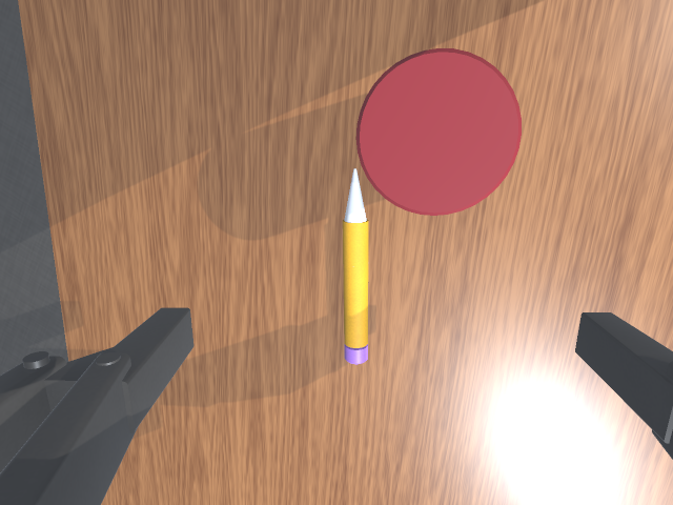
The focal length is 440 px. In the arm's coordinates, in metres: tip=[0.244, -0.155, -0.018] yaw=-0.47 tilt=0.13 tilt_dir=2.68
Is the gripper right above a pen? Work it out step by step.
Pen: at (355, 276)
Going straight down, the gripper lands at: (392, 255)
Offset right in the image ≈ -0.015 m
Offset up in the image ≈ -0.006 m
Image right, in the arm's axes = (cos(yaw), sin(yaw)) = (cos(-0.47), sin(-0.47)) = (0.892, -0.453)
Image up, in the arm's axes = (-sin(yaw), cos(yaw)) = (0.453, 0.892)
Move = offset right × image right + offset up × image up = -0.015 × (0.892, -0.453) + (-0.006) × (0.453, 0.892) = (-0.016, 0.001) m
New position = tip + move = (0.244, -0.155) + (-0.016, 0.001) = (0.228, -0.154) m
Distance to move = √((-0.016)² + 0.001²) = 0.016 m
Lined up (within 0.02 m)? 0.016 < 0.02, so yes
